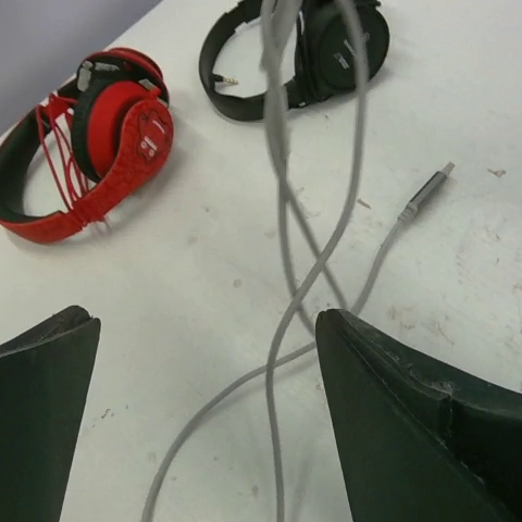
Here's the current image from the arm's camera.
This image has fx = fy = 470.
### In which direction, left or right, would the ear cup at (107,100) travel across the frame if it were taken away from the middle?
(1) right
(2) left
2

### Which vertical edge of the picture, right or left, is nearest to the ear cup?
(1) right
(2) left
2

